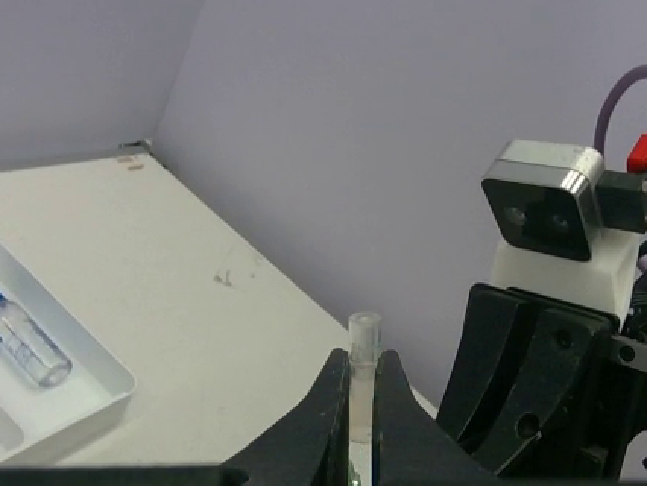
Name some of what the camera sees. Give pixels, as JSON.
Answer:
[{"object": "clear pen cap", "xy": [362, 369]}]

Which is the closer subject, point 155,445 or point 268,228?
point 155,445

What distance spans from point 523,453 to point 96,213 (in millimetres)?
680

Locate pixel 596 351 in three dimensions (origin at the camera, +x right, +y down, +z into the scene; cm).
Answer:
(9.7, 3.8, 19.9)

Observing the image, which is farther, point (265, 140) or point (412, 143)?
point (265, 140)

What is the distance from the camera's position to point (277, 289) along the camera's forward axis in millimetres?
810

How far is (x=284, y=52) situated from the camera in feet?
2.721

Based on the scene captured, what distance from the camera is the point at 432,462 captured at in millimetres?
76

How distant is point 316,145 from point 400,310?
25.5cm

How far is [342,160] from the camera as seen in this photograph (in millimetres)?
816

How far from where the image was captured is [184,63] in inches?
36.25

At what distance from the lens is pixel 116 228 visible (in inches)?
30.07

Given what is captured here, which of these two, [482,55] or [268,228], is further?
[268,228]

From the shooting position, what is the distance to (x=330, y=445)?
9.2cm

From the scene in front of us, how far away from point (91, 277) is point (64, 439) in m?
0.229

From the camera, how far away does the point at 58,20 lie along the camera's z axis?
2.382 feet

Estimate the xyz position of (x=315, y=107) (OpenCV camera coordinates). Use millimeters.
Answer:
(-9, -181, 821)

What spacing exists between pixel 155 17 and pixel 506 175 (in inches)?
28.65
